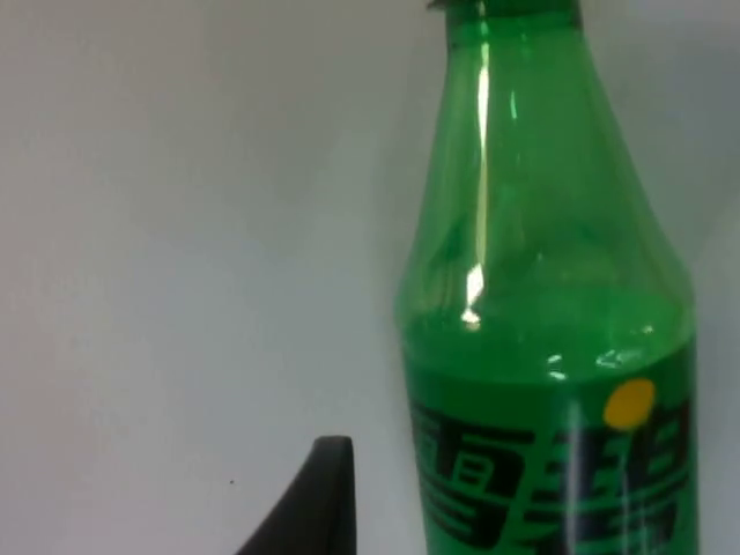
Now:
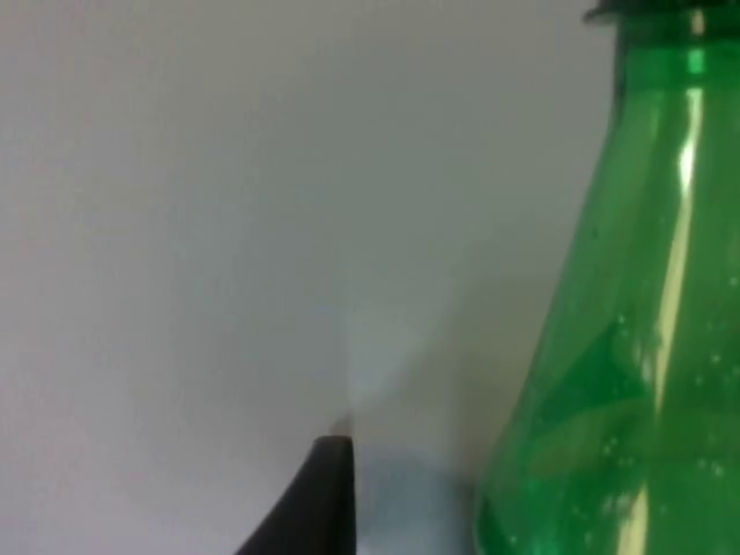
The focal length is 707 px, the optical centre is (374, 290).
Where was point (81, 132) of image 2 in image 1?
[134, 91]
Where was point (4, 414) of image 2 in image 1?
[91, 286]
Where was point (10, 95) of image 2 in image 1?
[86, 69]
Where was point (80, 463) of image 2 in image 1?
[144, 317]
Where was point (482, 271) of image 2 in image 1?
[402, 170]
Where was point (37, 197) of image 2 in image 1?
[107, 136]
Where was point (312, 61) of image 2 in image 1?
[282, 37]
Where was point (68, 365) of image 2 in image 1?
[133, 250]
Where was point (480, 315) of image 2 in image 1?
[403, 200]
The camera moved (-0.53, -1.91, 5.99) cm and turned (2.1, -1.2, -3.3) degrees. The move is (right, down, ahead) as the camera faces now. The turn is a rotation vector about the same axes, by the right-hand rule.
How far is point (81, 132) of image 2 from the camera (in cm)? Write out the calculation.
Same point in image 1: (134, 91)
Lens distortion: small
Corrected for the turn = (134, 91) rotated by (-2.1, 1.2, 3.3) degrees = (164, 107)
Shift in x = 164 − 81 = 83 px
Pixels from centre = 164 − 374 = -210 px
Depth = (focal length × move right − pixels from centre × move ahead) ÷ shift = (707 × (-0.53) − (-210) × 5.99) ÷ 83 = (-374.71 − (-1257.9)) ÷ 83 = 883.19 ÷ 83 = 10.6 cm
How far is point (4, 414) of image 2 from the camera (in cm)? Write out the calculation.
Same point in image 1: (91, 286)
Lens distortion: small
Corrected for the turn = (91, 286) rotated by (-2.1, 1.2, 3.3) degrees = (108, 296)
Shift in y = 296 − 414 = -118 px
Pixels from centre = 296 − 290 = 6 px
Depth = (focal length × move down − pixels from centre × move ahead) ÷ shift = (707 × (-1.91) − 6 × 5.99) ÷ (-118) = (-1350.37 − 35.94) ÷ (-118) = -1386.31 ÷ (-118) = 11.7 cm
